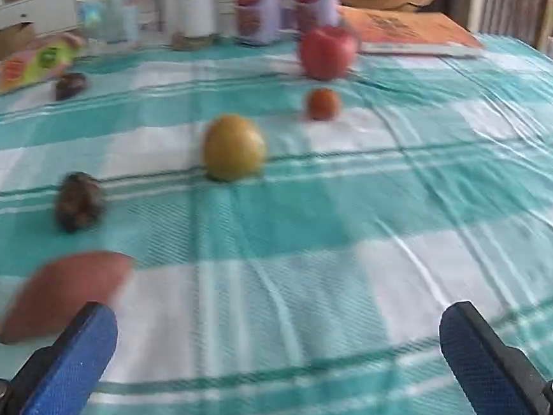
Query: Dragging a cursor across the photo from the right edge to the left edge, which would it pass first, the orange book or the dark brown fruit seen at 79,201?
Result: the orange book
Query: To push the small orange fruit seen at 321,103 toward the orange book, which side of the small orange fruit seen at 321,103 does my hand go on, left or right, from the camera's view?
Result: left
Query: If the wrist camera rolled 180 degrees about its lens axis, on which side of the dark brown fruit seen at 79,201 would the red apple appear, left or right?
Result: left
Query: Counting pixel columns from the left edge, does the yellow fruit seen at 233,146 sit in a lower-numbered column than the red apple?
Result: yes
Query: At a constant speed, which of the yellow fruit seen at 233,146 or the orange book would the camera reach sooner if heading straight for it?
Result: the yellow fruit
